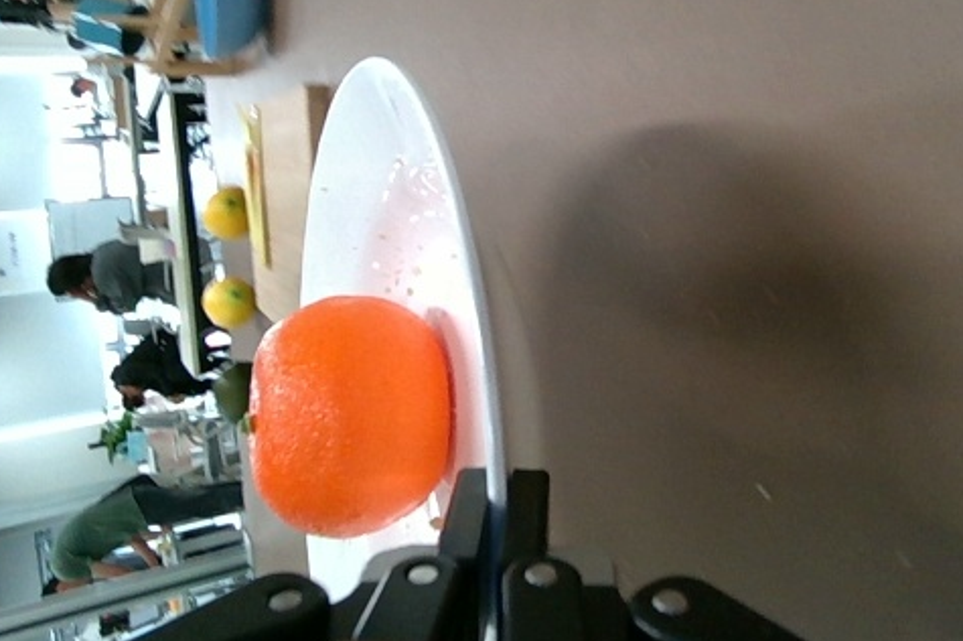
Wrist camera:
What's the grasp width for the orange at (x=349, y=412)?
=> Looks like 2.2 inches.
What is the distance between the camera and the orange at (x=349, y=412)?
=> Depth: 8.0 inches.
